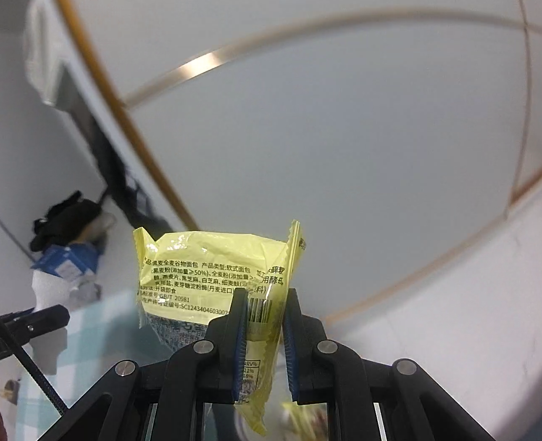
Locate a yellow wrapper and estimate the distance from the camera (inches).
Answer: <213, 269>, 5.6 inches
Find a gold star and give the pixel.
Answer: Not in the image
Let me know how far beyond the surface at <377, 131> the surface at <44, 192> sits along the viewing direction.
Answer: 41.5 inches
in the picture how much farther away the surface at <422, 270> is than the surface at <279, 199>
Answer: 9.8 inches
